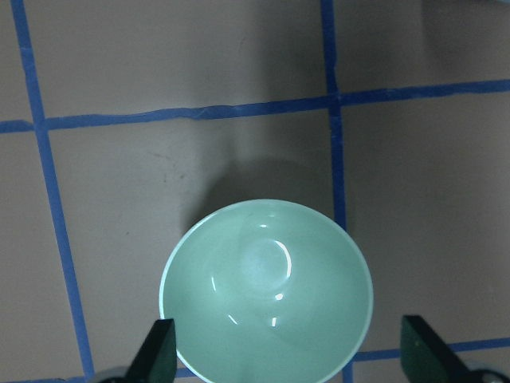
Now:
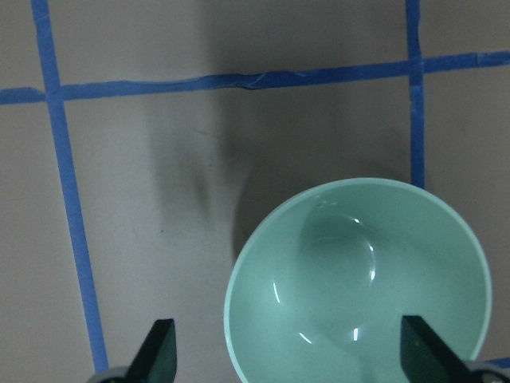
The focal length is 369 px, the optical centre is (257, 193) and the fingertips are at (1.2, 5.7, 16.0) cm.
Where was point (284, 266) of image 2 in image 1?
[219, 264]
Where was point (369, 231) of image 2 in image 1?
[287, 241]
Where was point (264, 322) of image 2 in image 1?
[203, 308]
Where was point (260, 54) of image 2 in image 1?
[203, 92]
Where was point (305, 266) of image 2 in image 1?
[237, 265]
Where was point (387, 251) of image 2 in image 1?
[301, 257]
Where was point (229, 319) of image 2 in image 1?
[164, 302]
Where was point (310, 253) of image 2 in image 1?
[241, 255]
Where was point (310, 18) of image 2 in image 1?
[244, 62]
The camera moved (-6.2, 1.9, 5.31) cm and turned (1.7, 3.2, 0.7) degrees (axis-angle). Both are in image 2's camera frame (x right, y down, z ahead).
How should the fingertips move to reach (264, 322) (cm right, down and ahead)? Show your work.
Match in image 1: (203, 308)
Lens distortion: small
Corrected for the turn = (203, 308) rotated by (-1.7, -3.2, -0.7) degrees = (183, 322)
Disparity in x = 183 - 264 = -81 px
Pixels from centre = 183 - 257 = -74 px
Depth = (focal length × move right - pixels from centre × move ahead) / disparity = (369 × (-6.2) - (-74) × 5.31) / (-81) = (-2287.8 - (-392.94)) / (-81) = -1894.86 / (-81) = 23.4 cm
Right of the camera = (x - centre x) × depth / focal length = (264 - 257) × 23.4 / 369 = 0.4 cm
Down from the camera = (y - centre y) × depth / focal length = (322 - 193) × 23.4 / 369 = 8.2 cm
From the fingertips = (right, down, depth) - fingertips = (0.4, 8.2, 23.4) - (1.2, 5.7, 16.0) = (-0.8, 2.5, 7.4) cm
Between the fingers? no
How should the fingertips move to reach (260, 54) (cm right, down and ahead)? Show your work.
Match in image 1: (203, 92)
Lens distortion: small
Corrected for the turn = (203, 92) rotated by (-1.7, -3.2, -0.7) degrees = (181, 104)
Disparity in x = 181 - 260 = -79 px
Pixels from centre = 181 - 257 = -76 px
Depth = (focal length × move right - pixels from centre × move ahead) / disparity = (369 × (-6.2) - (-76) × 5.31) / (-79) = (-2287.8 - (-403.56)) / (-79) = -1884.24 / (-79) = 23.9 cm
Right of the camera = (x - centre x) × depth / focal length = (260 - 257) × 23.9 / 369 = 0.2 cm
Down from the camera = (y - centre y) × depth / focal length = (54 - 193) × 23.9 / 369 = -9.0 cm
From the fingertips = (right, down, depth) - fingertips = (0.2, -9.0, 23.9) - (1.2, 5.7, 16.0) = (-1.0, -14.7, 7.9) cm
Between the fingers? no
